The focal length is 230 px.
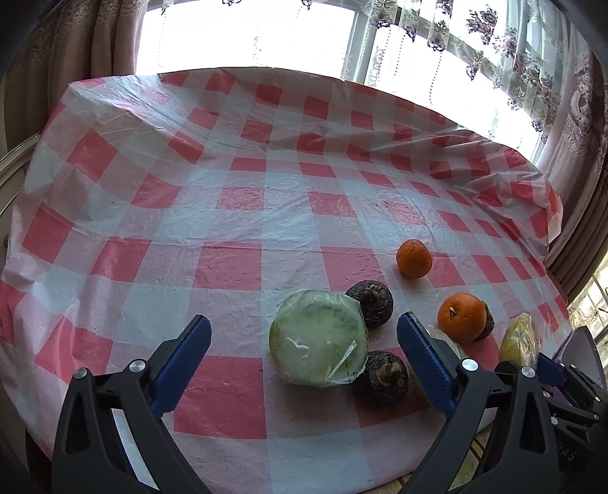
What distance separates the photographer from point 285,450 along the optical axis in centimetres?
9.9

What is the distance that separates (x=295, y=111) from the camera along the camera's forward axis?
45.1 cm

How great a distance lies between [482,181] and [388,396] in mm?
565

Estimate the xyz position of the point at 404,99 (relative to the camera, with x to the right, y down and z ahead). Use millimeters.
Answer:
(264, -407, 485)

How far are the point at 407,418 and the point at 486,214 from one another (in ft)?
1.679

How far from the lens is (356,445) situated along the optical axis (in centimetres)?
10.5

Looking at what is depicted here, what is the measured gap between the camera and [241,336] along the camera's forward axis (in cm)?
15.1

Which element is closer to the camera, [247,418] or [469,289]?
[247,418]

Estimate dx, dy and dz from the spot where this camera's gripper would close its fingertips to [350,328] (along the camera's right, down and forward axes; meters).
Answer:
(0.027, 0.010, 0.001)

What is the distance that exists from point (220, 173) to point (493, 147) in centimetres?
62.3

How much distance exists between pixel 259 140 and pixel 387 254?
0.325 m

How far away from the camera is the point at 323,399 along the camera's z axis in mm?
128

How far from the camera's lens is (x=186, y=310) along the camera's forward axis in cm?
15.6

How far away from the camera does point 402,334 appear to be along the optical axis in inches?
3.90

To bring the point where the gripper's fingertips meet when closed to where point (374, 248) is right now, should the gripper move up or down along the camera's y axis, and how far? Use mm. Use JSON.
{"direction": "up", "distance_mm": 39}

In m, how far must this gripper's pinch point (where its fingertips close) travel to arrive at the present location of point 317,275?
0.076

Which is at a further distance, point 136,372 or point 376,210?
point 376,210

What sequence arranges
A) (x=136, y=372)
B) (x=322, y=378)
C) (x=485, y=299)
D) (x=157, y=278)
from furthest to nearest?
(x=485, y=299) > (x=157, y=278) > (x=322, y=378) > (x=136, y=372)

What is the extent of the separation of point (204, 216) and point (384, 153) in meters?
0.439

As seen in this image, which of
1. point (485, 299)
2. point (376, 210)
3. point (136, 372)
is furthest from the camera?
point (376, 210)

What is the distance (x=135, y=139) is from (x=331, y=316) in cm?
32.5

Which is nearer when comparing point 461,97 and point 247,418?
point 247,418

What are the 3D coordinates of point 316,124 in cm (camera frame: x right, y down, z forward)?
(2.4, -27.8, 45.6)

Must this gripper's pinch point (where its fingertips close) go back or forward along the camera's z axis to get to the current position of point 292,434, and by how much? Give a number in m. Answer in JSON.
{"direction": "back", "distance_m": 0.023}

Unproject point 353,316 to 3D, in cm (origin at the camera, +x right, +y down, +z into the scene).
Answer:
(3.0, 3.9, 13.9)

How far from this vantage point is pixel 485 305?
169mm

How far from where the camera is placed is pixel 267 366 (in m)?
0.139
